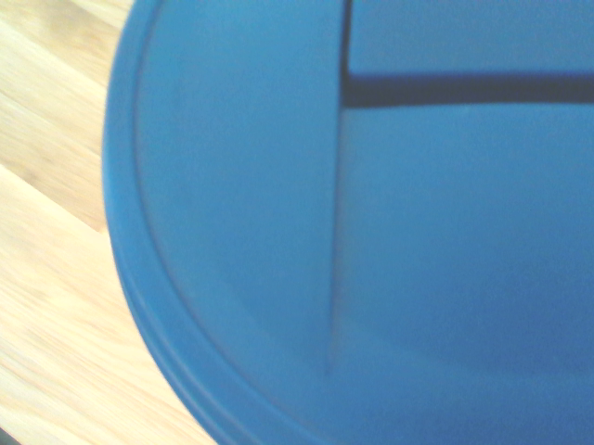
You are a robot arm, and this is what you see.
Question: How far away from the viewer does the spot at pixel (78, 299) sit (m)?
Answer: About 0.432 metres

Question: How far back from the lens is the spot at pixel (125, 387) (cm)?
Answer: About 41.3 centimetres

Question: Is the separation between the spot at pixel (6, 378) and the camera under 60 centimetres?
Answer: Yes

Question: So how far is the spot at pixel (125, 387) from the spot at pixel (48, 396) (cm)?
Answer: About 5.6 centimetres

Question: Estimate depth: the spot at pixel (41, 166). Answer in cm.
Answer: About 46.2 centimetres

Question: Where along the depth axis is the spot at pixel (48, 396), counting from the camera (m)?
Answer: About 0.413 metres

